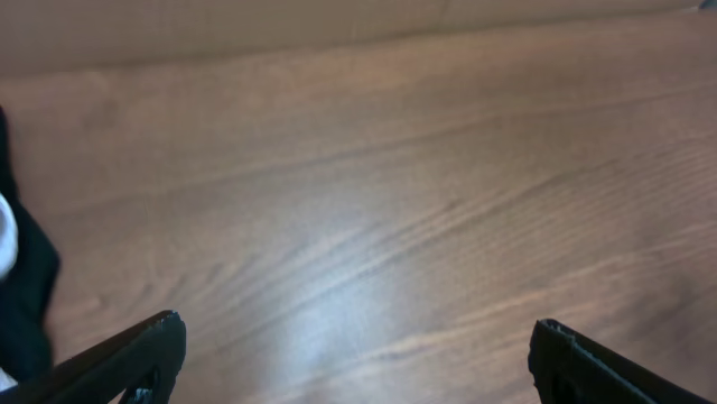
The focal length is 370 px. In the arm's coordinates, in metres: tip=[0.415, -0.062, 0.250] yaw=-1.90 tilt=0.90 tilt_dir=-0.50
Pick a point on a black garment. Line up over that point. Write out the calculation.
Black garment: at (26, 286)
Spot straight below the gripper: (299, 357)
Offset right in the image ≈ -0.220 m
Offset up in the image ≈ 0.049 m
Image right, in the arm's axes = (cos(yaw), sin(yaw)) = (cos(-1.90), sin(-1.90)) = (-0.323, -0.946)
Image up, in the arm's axes = (-sin(yaw), cos(yaw)) = (0.946, -0.323)
Move = offset right × image right + offset up × image up = -0.220 × (-0.323, -0.946) + 0.049 × (0.946, -0.323) = (0.117, 0.192) m
Target = tip + move = (0.415, -0.062) + (0.117, 0.192) = (0.532, 0.130) m
Length of the move = √(0.117² + 0.192²) = 0.225 m
Lined up already (within 0.02 m)? 0.225 ≥ 0.02, so no
